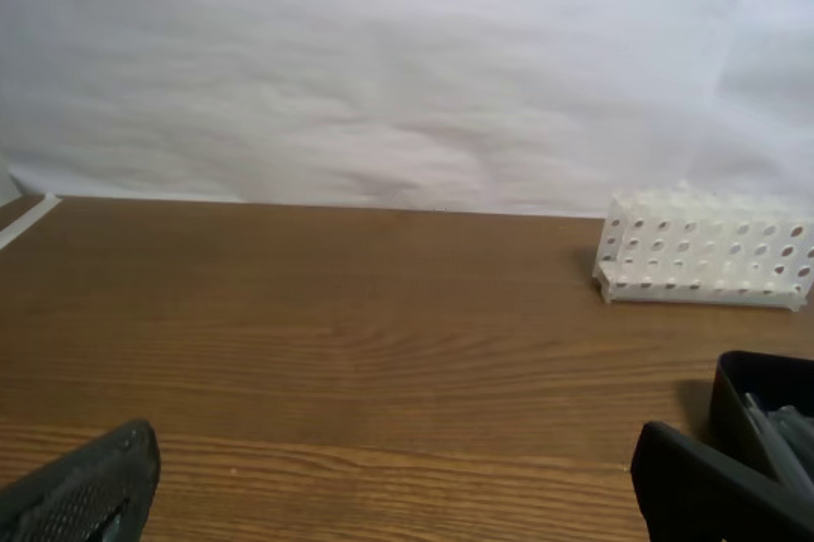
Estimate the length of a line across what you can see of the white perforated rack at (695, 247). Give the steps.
Actual size ~ 9.8 cm
Edges: (715, 301), (719, 196)
Apparent size = sqrt((719 - 715)**2 + (301 - 196)**2) = 105 px
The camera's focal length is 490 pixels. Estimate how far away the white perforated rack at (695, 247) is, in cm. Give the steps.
Distance from the camera = focal length * actual size / apparent size = 490 * 9.8 / 105 = 45.7 cm
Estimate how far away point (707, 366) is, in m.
0.378
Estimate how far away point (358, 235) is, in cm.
56.9
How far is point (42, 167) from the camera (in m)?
0.658
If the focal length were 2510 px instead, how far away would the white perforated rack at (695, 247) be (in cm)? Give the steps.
Distance from the camera = focal length * actual size / apparent size = 2510 * 9.8 / 105 = 234.3 cm
